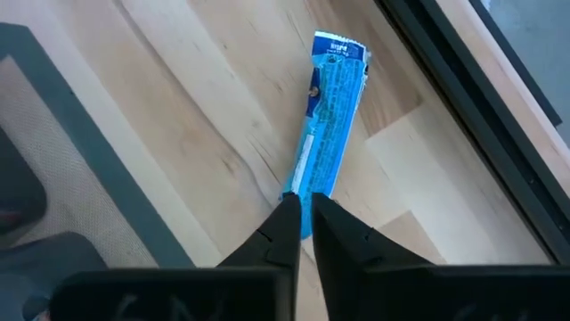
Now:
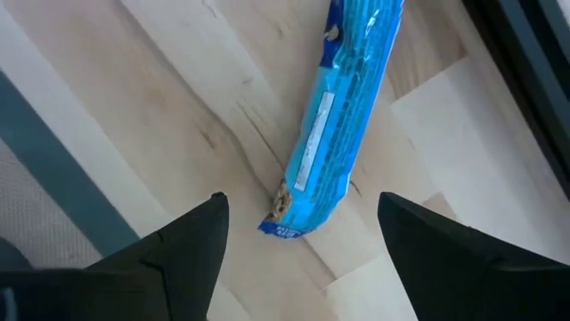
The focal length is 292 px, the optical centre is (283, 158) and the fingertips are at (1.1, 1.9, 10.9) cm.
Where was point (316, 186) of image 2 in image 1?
[303, 203]
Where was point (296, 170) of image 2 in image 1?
[288, 191]
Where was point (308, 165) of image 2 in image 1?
[296, 187]
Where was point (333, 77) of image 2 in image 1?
[313, 123]
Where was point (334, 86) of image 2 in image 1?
[314, 130]
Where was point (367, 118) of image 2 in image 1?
[341, 152]
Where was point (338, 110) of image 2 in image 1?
[317, 147]
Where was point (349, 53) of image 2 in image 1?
[324, 107]
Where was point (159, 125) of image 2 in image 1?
[194, 156]
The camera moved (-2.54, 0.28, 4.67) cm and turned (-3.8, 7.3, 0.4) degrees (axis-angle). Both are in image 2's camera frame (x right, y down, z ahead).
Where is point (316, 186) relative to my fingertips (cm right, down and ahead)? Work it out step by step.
Match in image 1: (303, 203)
Lens distortion: small
Without the rotation = (303, 203) rotated by (3.8, -7.3, -0.4) degrees = (266, 183)
Disparity in x = 266 - 316 = -50 px
Pixels from centre = 266 - 283 = -17 px
Depth = (focal length * move right - pixels from centre * move ahead) / disparity = (292 * (-2.54) - (-17) * 4.67) / (-50) = (-741.68 - (-79.39)) / (-50) = -662.29 / (-50) = 13.2 cm
Right of the camera = (x - centre x) * depth / focal length = (316 - 283) * 13.2 / 292 = 1.5 cm
Down from the camera = (y - centre y) * depth / focal length = (186 - 158) * 13.2 / 292 = 1.3 cm
From the fingertips = (right, down, depth) - fingertips = (1.5, 1.3, 13.2) - (1.1, 1.9, 10.9) = (0.4, -0.6, 2.3) cm
Between the fingers? no
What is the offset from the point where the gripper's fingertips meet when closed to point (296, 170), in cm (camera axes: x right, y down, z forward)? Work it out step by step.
Match in image 1: (288, 191)
Lens distortion: small
Without the rotation = (288, 191) rotated by (3.8, -7.3, -0.4) degrees = (251, 172)
Disparity in x = 251 - 296 = -45 px
Pixels from centre = 251 - 283 = -32 px
Depth = (focal length * move right - pixels from centre * move ahead) / disparity = (292 * (-2.54) - (-32) * 4.67) / (-45) = (-741.68 - (-149.44)) / (-45) = -592.24 / (-45) = 13.2 cm
Right of the camera = (x - centre x) * depth / focal length = (296 - 283) * 13.2 / 292 = 0.6 cm
Down from the camera = (y - centre y) * depth / focal length = (170 - 158) * 13.2 / 292 = 0.5 cm
From the fingertips = (right, down, depth) - fingertips = (0.6, 0.5, 13.2) - (1.1, 1.9, 10.9) = (-0.5, -1.4, 2.3) cm
Between the fingers? no
